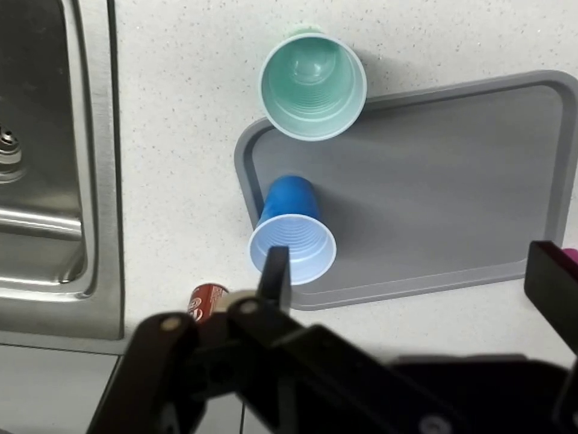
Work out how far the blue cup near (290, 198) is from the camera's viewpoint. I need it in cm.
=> 49.2 centimeters
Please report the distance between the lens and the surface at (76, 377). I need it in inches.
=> 27.1 inches
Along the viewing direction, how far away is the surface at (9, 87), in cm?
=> 63.3 centimeters
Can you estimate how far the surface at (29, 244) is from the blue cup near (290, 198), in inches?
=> 17.8 inches
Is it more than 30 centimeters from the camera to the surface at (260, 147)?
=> yes
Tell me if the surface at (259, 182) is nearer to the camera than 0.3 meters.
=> no
